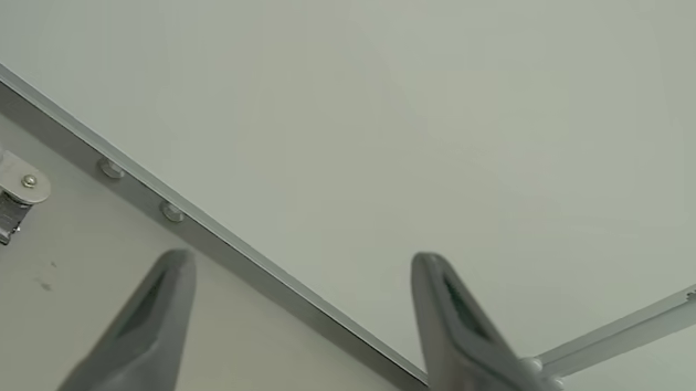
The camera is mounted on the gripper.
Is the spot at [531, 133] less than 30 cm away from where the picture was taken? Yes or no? No.
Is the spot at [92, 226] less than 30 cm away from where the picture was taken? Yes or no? No.
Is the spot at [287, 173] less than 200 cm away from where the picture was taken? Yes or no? Yes.
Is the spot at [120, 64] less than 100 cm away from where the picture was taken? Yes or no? Yes.
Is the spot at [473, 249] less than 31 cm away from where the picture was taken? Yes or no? No.
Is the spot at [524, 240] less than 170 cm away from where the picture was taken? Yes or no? Yes.
